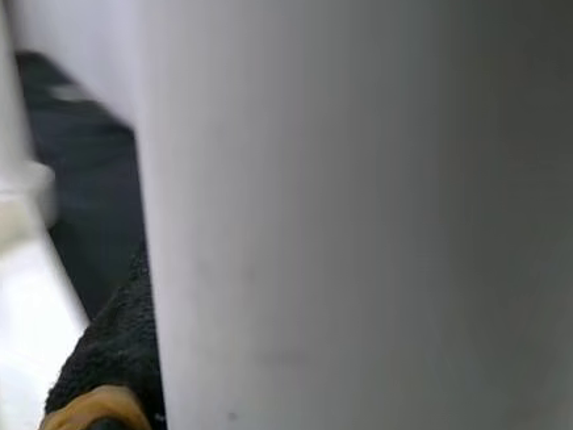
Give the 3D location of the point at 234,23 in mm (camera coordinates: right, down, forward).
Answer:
(-5, -17, 46)

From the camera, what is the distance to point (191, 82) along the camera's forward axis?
2.00 inches

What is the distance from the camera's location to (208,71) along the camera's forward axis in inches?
1.94

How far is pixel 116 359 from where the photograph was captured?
0.211ft

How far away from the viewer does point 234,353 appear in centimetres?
6.0

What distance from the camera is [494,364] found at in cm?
5.7

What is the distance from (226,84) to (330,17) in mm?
11

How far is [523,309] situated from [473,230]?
0.011m

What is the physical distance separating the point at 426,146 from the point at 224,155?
1.9 cm

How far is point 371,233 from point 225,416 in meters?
0.029

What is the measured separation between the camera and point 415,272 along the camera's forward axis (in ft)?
0.172

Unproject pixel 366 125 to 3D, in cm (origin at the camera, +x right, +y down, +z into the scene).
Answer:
(0.7, -0.8, 4.7)

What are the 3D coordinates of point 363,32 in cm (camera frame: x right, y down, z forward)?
(0.6, -1.5, 4.4)

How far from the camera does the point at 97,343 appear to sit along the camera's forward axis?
0.066 meters

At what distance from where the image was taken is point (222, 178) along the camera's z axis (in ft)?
0.172

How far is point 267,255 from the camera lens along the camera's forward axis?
0.177ft

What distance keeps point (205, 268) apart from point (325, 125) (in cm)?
2.1
